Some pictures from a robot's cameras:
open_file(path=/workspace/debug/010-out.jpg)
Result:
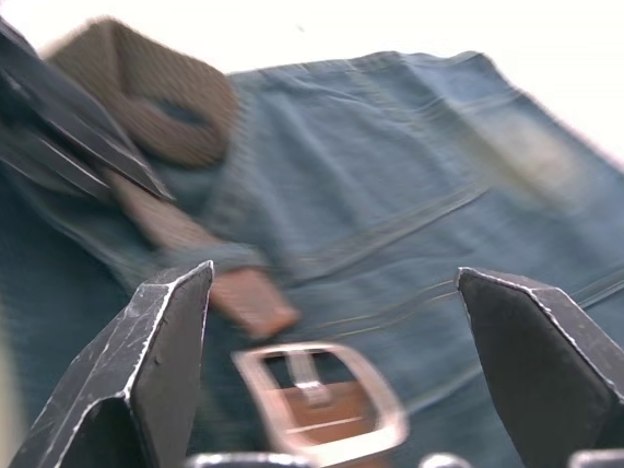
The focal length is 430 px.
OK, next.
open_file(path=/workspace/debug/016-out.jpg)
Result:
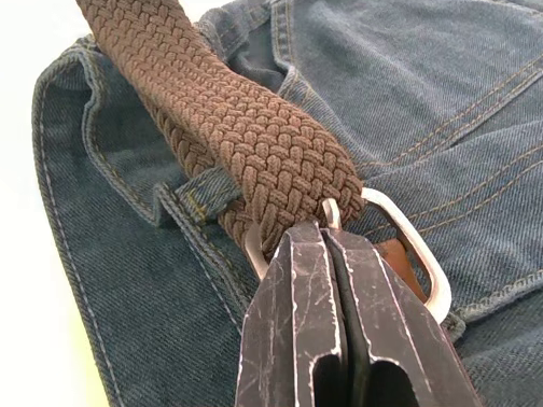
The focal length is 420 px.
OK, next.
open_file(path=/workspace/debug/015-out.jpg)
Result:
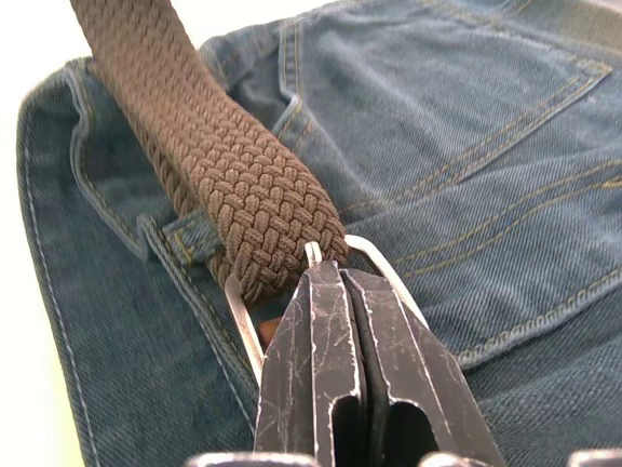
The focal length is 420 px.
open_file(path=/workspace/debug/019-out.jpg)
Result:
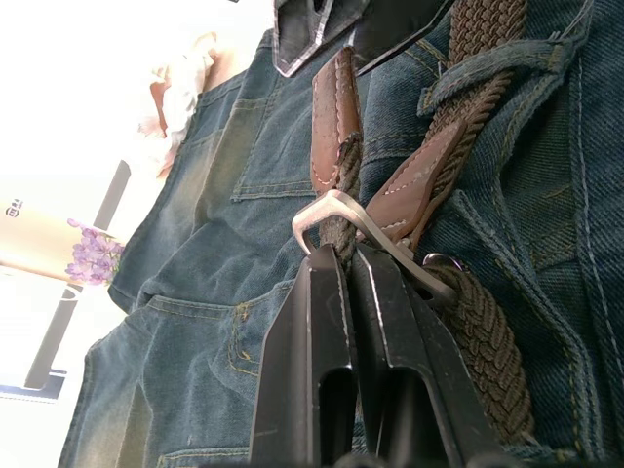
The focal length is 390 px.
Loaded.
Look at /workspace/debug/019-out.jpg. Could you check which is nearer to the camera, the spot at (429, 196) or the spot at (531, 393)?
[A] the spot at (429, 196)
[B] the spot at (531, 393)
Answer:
B
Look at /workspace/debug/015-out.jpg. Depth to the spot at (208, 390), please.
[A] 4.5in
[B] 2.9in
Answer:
A
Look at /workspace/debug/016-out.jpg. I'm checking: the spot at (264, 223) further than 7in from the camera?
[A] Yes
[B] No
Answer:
B
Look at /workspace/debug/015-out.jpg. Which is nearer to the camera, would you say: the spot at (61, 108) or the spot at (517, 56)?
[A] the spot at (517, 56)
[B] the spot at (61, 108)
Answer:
B
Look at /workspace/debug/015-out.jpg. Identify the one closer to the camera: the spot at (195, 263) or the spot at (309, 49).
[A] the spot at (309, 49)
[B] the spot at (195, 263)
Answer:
B
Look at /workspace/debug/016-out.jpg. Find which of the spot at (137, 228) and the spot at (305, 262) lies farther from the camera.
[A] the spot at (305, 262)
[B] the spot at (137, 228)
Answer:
B
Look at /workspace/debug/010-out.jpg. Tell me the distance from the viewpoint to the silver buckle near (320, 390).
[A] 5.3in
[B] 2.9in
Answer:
A
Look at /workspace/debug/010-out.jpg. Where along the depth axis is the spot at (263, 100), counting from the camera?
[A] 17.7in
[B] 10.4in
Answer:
B
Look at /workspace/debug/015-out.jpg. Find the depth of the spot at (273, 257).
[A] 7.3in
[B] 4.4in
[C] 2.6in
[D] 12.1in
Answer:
B
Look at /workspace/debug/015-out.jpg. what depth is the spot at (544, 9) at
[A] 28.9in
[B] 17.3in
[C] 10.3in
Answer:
C
